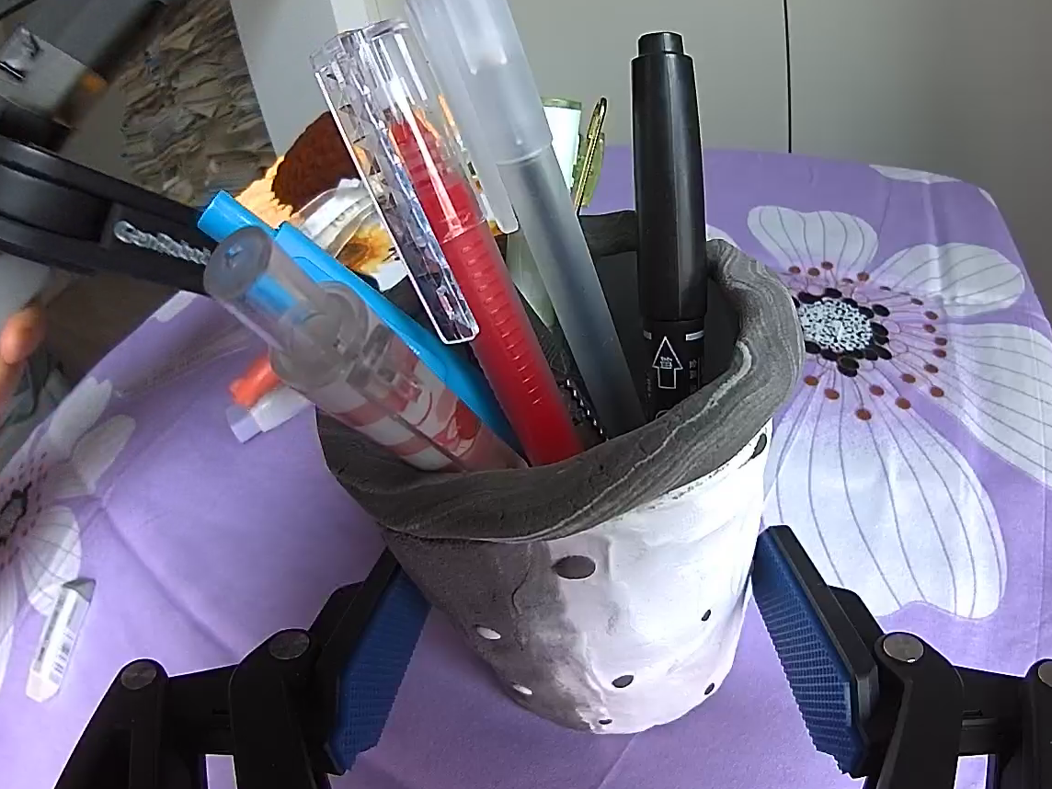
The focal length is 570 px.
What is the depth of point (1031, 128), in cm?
41.8
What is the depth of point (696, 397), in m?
0.064
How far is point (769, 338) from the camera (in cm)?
7.0
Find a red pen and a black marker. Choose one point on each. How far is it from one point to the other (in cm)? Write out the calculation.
Red pen: pixel (471, 270), depth: about 7.0 cm
Black marker: pixel (668, 215), depth: about 8.3 cm
Gap across the image: about 2.9 cm
Depth gap = 8.3 - 7.0 = 1.3 cm
Total distance = sqrt(gap across the image^2 + depth gap^2) = sqrt(2.9^2 + 1.3^2) = 3.2 cm
